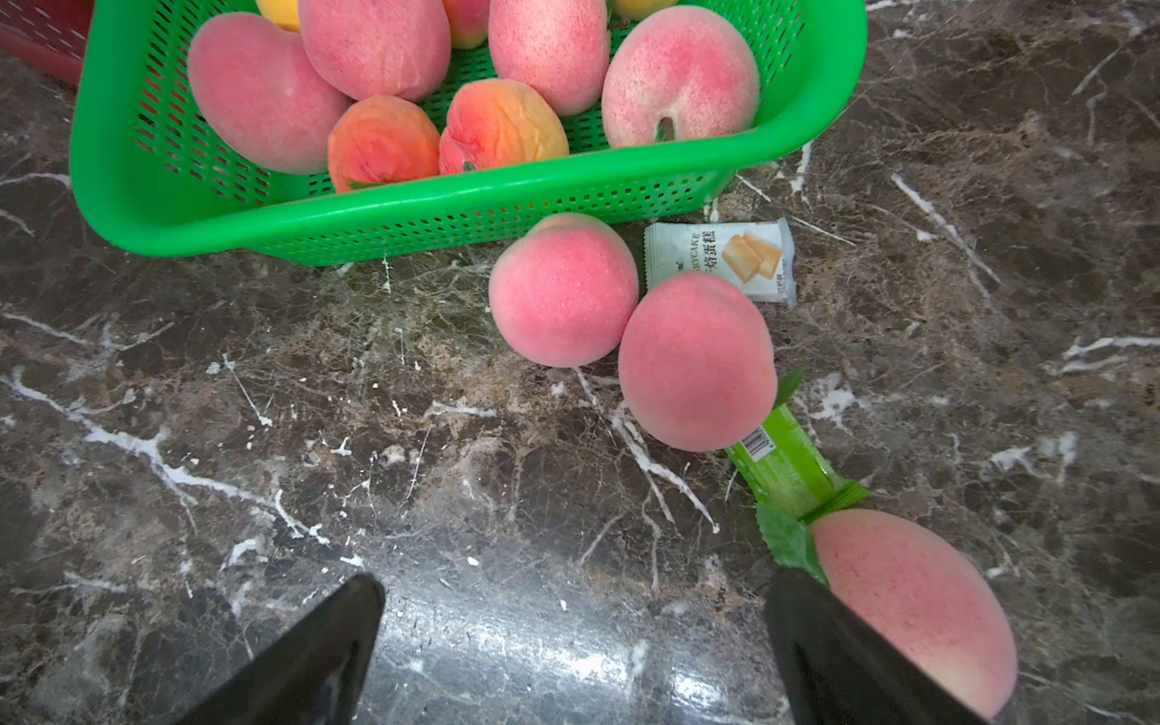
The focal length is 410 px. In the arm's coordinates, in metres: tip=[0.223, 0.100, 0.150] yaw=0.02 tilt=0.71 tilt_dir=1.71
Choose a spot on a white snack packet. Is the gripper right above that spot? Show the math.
White snack packet: pixel (722, 258)
Where the gripper would land: (604, 518)
Error right in the image ≈ 0.072 m
Error up in the image ≈ 0.140 m
Image right, in the arm's axes = (cos(yaw), sin(yaw)) = (cos(0.02), sin(0.02)) = (1.000, 0.020)
Image up, in the arm's axes = (-sin(yaw), cos(yaw)) = (-0.020, 1.000)
Move = error right * image right + error up * image up = 0.072 * (1.000, 0.020) + 0.140 * (-0.020, 1.000) = (0.069, 0.141) m
Target = tip + move = (0.223, 0.100) + (0.069, 0.141) = (0.292, 0.241) m
Distance to move = sqrt(0.069^2 + 0.141^2) = 0.157 m
Lined up (within 0.02 m)? 0.157 >= 0.02, so no
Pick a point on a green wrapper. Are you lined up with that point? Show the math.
Green wrapper: pixel (787, 468)
Where the gripper would land: (604, 518)
Error right in the image ≈ 0.098 m
Error up in the image ≈ 0.027 m
Image right, in the arm's axes = (cos(yaw), sin(yaw)) = (cos(0.02), sin(0.02)) = (1.000, 0.020)
Image up, in the arm's axes = (-sin(yaw), cos(yaw)) = (-0.020, 1.000)
Move = error right * image right + error up * image up = 0.098 * (1.000, 0.020) + 0.027 * (-0.020, 1.000) = (0.097, 0.029) m
Target = tip + move = (0.223, 0.100) + (0.097, 0.029) = (0.320, 0.129) m
Distance to move = sqrt(0.097^2 + 0.029^2) = 0.101 m
Lined up (within 0.02 m)? 0.101 >= 0.02, so no
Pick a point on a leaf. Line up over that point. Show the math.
Leaf: pixel (791, 539)
Where the gripper would land: (604, 518)
Error right in the image ≈ 0.090 m
Error up in the image ≈ -0.004 m
Image right, in the arm's axes = (cos(yaw), sin(yaw)) = (cos(0.02), sin(0.02)) = (1.000, 0.020)
Image up, in the arm's axes = (-sin(yaw), cos(yaw)) = (-0.020, 1.000)
Move = error right * image right + error up * image up = 0.090 * (1.000, 0.020) + (-0.004) * (-0.020, 1.000) = (0.090, -0.002) m
Target = tip + move = (0.223, 0.100) + (0.090, -0.002) = (0.313, 0.098) m
Distance to move = sqrt(0.090^2 + (-0.002)^2) = 0.090 m
Already lined up (within 0.02 m)? 0.090 >= 0.02, so no
